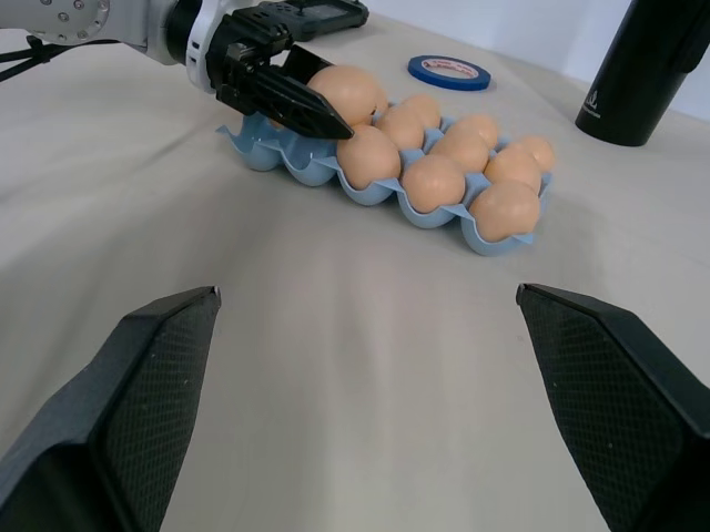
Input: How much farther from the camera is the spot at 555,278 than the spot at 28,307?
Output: Roughly 2.9 inches.
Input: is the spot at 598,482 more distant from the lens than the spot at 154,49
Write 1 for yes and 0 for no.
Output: 0
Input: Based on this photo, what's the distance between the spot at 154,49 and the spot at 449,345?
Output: I'd say 10.7 inches.
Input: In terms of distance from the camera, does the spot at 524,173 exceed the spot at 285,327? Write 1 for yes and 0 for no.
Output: 1
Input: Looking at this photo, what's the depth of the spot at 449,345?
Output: Maybe 9.1 inches.
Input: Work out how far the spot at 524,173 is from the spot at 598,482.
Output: Best guess: 10.6 inches.
